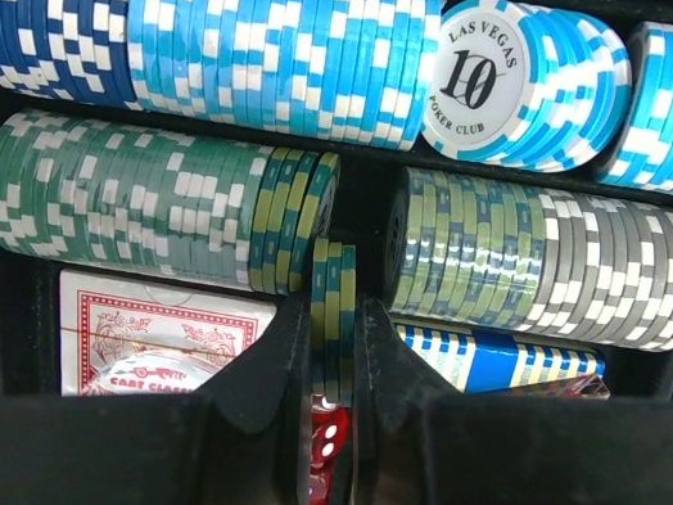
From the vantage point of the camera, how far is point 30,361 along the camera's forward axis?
171mm

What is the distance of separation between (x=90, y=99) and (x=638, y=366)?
16.1 centimetres

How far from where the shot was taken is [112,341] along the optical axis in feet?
0.562

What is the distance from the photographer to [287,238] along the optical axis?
13.4cm

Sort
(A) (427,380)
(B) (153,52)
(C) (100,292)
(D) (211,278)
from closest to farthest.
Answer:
(A) (427,380) → (B) (153,52) → (D) (211,278) → (C) (100,292)

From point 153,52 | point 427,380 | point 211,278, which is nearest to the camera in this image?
point 427,380

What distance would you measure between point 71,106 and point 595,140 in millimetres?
134

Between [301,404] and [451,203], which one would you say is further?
[451,203]

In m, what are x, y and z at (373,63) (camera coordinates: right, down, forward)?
(0.008, -0.041, 0.118)

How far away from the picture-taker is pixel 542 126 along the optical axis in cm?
13.0

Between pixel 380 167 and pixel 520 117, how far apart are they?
0.040 m

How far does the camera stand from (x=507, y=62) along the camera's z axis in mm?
128

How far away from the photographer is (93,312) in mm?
168

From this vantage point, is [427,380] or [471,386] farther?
[471,386]

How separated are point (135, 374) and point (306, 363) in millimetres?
89

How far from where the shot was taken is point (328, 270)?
0.126 m

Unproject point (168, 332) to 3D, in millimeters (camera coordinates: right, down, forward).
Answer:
(-51, 24, 169)

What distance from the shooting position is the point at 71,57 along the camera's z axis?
0.122m

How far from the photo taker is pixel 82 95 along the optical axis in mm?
131

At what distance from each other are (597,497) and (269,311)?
138mm

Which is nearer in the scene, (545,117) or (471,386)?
(545,117)

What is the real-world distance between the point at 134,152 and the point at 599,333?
0.126m

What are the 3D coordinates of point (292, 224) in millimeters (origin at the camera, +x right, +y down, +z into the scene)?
(-11, -7, 133)
